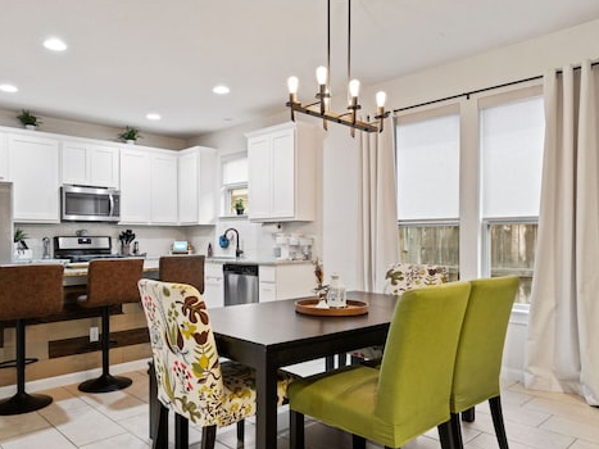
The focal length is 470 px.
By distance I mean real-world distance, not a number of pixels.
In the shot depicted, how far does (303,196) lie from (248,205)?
0.92 metres

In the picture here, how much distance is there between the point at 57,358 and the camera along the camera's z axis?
11.3 feet

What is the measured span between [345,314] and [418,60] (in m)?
2.66

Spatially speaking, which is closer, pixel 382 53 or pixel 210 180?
pixel 382 53

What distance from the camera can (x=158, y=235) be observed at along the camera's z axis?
681 centimetres

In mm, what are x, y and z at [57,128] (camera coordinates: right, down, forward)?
(-3125, -1233, 5817)

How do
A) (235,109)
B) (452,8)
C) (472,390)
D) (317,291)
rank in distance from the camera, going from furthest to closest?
(235,109), (452,8), (317,291), (472,390)

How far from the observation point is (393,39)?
146 inches

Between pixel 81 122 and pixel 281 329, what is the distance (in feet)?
16.8

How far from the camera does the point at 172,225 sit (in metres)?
6.66

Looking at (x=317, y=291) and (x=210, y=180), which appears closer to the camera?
(x=317, y=291)

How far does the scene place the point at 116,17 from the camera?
10.4 ft

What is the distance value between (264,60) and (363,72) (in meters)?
0.96

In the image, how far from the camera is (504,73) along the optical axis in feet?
12.9

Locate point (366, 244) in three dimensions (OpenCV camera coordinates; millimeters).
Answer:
(639, 195, 4596)

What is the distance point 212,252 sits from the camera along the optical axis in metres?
6.59

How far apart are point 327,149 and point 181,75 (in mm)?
1760

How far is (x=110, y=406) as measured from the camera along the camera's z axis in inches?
121

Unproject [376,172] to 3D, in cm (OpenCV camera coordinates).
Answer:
(73, -50, 457)

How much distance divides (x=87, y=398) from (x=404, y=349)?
2.50 metres

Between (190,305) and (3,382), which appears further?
(3,382)

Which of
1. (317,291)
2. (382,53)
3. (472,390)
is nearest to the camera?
(472,390)

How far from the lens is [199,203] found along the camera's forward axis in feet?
21.2
